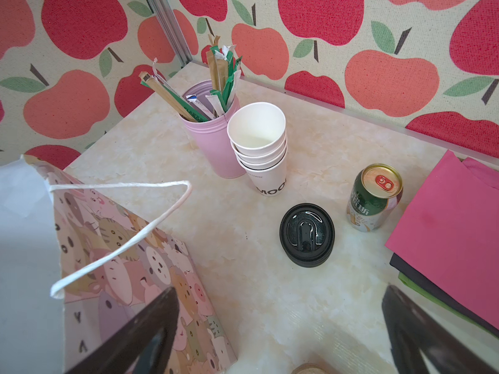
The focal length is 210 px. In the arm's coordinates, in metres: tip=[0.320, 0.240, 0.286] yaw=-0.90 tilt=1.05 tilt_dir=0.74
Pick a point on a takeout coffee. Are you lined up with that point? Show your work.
Takeout coffee: at (307, 234)
Going straight down, the gripper lands at: (298, 316)
Gap right in the picture ≈ 0.021 m
Gap up in the picture ≈ 0.099 m
Picture right, in the arm's axes = (cos(yaw), sin(yaw)) = (cos(-0.90), sin(-0.90)) = (0.622, -0.783)
Picture up, in the arm's axes = (-sin(yaw), cos(yaw)) = (0.783, 0.622)
Move = gap right · picture right + gap up · picture up = 0.021 · (0.622, -0.783) + 0.099 · (0.783, 0.622) = (0.091, 0.045) m
Target = tip + move = (0.320, 0.240) + (0.091, 0.045) = (0.411, 0.285) m
Length of the move = √(0.091² + 0.045²) = 0.102 m
Lined up (within 0.02 m)? 0.102 ≥ 0.02, so no
